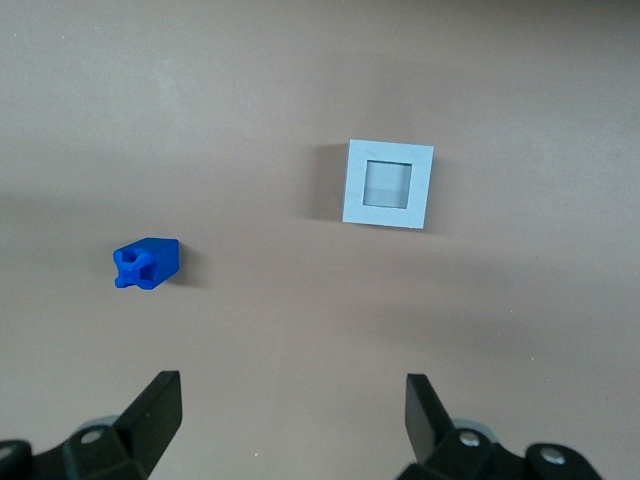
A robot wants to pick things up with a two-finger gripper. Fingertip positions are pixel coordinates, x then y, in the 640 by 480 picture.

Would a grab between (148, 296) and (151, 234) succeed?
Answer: Yes

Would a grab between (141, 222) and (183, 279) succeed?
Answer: No

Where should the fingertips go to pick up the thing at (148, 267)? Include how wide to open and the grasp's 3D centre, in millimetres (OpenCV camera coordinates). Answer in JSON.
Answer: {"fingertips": [[121, 236], [164, 292]], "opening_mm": 83, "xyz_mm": [-219, 29, 462]}

